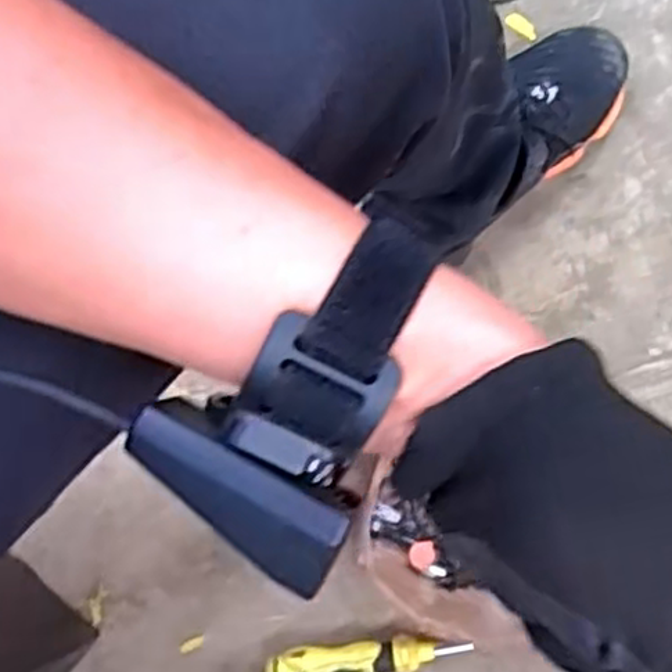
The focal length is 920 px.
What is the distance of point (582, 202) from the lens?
2.513ft

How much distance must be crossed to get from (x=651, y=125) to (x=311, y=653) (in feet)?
1.658

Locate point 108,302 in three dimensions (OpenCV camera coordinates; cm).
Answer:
(-5.8, -0.9, 24.2)

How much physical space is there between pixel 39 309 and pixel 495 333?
12.4cm

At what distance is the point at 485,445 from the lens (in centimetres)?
23.0

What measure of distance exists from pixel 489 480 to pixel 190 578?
21.17 inches

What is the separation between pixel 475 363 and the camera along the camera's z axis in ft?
0.764

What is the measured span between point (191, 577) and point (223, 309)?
1.736ft

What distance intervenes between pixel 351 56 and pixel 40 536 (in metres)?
0.560

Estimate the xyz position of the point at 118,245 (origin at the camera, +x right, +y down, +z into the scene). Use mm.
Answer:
(-54, -23, 234)

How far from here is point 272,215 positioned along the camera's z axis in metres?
0.236

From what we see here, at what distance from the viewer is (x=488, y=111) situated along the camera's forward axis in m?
0.520

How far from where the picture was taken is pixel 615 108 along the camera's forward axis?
76.3 cm

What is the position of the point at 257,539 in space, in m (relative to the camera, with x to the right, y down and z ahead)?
(-0.022, 0.056, 0.271)

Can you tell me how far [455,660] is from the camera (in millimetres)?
714

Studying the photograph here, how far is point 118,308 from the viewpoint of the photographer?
0.243 meters

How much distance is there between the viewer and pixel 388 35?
303 millimetres
